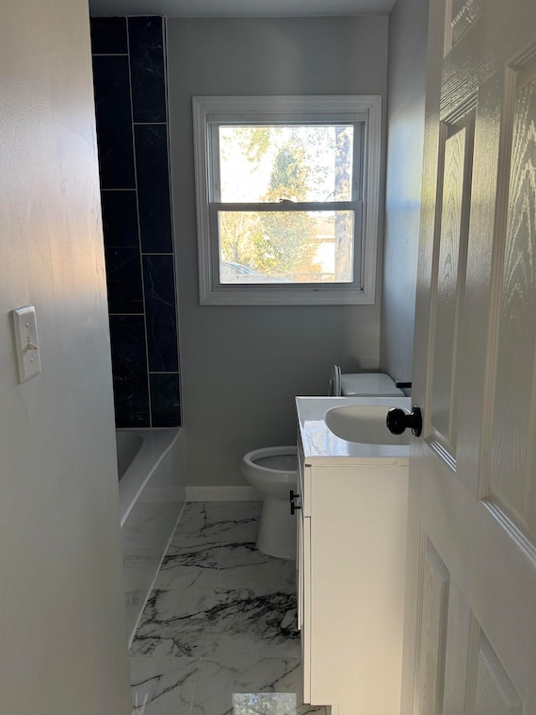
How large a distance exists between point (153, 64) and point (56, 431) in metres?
2.36

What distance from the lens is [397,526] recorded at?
5.01 ft

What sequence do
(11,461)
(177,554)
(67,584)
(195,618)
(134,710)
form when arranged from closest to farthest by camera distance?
(11,461) → (67,584) → (134,710) → (195,618) → (177,554)

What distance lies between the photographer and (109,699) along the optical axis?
1.44m

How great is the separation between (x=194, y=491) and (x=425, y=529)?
232 cm

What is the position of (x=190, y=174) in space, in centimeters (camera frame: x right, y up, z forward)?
(-40, 95, 299)

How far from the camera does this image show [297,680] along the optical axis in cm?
191

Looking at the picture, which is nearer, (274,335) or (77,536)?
(77,536)

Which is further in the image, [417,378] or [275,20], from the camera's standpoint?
[275,20]

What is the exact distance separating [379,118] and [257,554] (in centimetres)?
222

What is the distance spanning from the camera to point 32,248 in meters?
1.00

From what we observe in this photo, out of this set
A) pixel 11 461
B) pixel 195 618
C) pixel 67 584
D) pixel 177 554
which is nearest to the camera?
pixel 11 461

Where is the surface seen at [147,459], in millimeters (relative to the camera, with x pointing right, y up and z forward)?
(-572, -486, 2739)

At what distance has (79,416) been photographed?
124 cm

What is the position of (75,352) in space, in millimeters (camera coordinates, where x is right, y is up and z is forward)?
(-403, 11, 1217)

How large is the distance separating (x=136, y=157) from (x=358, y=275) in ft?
4.27

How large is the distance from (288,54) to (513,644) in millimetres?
2844

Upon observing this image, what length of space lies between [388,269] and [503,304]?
7.17 ft

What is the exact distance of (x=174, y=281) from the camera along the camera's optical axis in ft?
10.1

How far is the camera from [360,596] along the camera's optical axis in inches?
61.4

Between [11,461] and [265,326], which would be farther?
[265,326]

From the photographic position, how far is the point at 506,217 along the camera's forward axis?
0.75 meters

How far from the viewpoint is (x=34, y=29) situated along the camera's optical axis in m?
1.01
